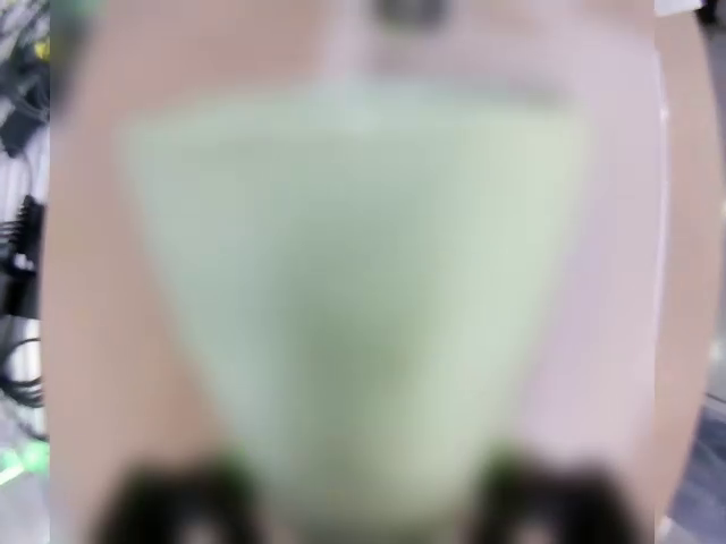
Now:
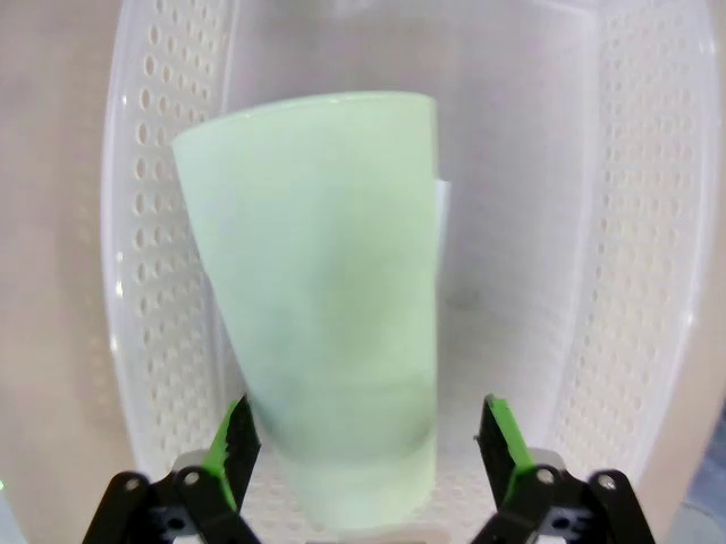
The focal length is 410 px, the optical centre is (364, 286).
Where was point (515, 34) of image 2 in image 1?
[548, 105]
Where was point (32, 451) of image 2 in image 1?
[105, 409]
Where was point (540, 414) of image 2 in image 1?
[560, 383]
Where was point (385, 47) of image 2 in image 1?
[464, 106]
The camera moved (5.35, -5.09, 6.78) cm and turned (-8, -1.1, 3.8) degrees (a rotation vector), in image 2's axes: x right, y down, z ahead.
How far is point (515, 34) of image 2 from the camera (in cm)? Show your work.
In image 1: (548, 105)
Lens distortion: too large to triangulate
Depth ~ 16.7 cm
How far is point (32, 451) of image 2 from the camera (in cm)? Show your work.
In image 1: (105, 409)
Lens distortion: too large to triangulate
Depth ~ 21.1 cm
